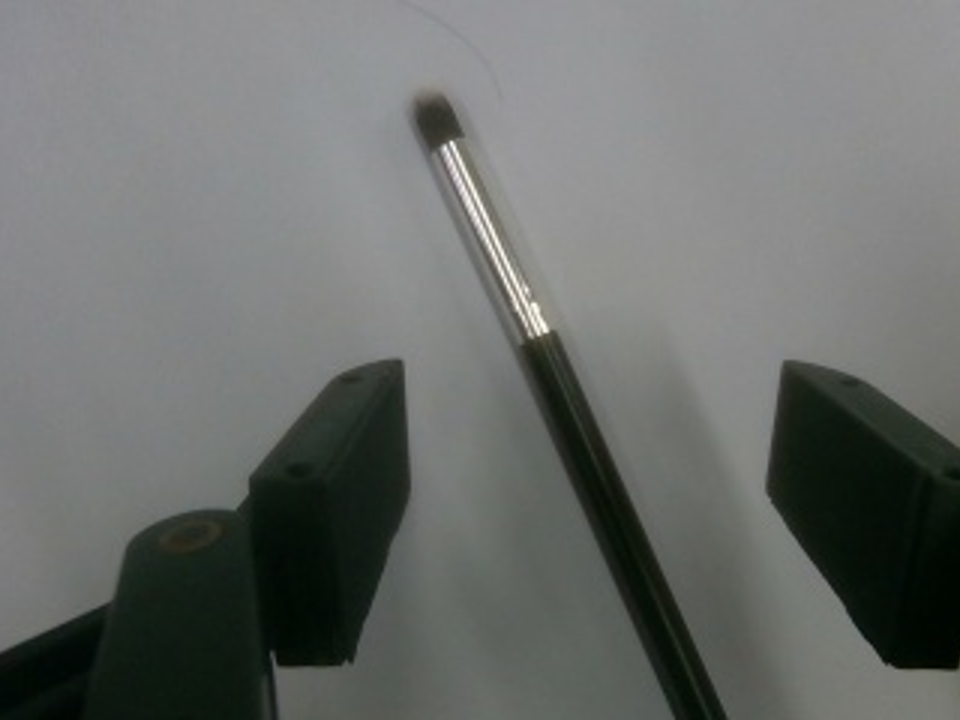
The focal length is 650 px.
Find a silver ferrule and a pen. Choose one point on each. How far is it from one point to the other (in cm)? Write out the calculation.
Silver ferrule: at (475, 208), depth ≈ 12.7 cm
Pen: at (550, 373), depth ≈ 12.3 cm
Difference across the image ≈ 3.5 cm
Depth difference = 12.7 - 12.3 = 0.4 cm
Straight-line distance = √(difference across the image² + depth difference²) = √(3.5² + 0.4²) = 3.5 cm
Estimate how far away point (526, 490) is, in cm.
12.5
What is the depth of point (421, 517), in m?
0.123
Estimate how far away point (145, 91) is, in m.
0.124
